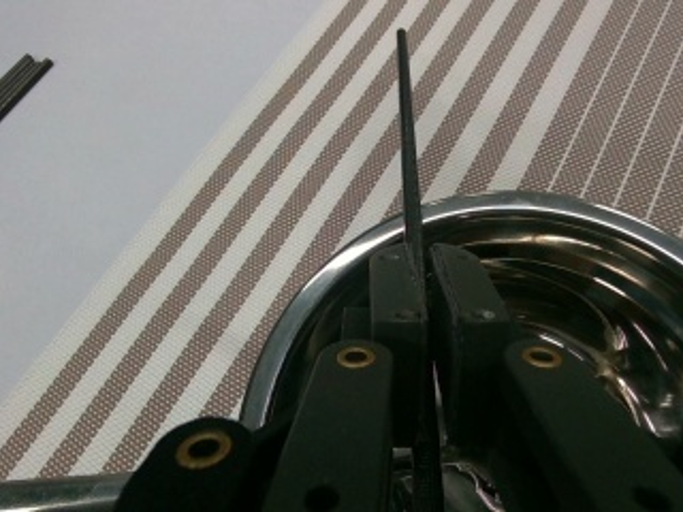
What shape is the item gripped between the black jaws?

It is long, thin and straight.

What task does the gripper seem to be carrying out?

Moving a black rod at a metal bowl

Distance, the steel bowl at x=679, y=310 to the striped mat at x=594, y=118? Measure in cm.

Around 11.0 cm.

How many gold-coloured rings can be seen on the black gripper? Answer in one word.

Three

